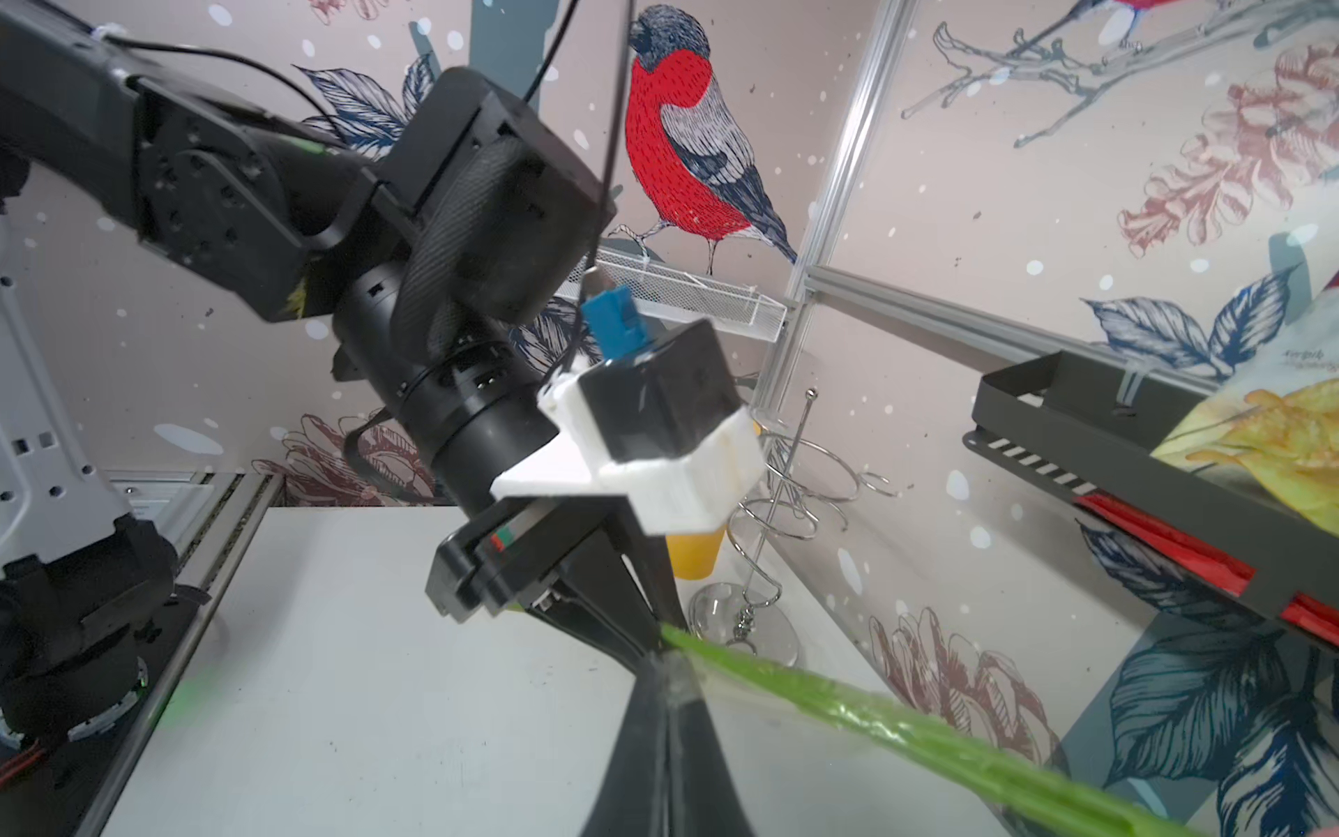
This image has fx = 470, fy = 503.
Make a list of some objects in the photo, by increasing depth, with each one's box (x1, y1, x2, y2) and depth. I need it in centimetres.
1. dark gray metal shelf: [964, 352, 1339, 622]; 35.1 cm
2. white wire basket: [557, 247, 787, 342]; 68.6 cm

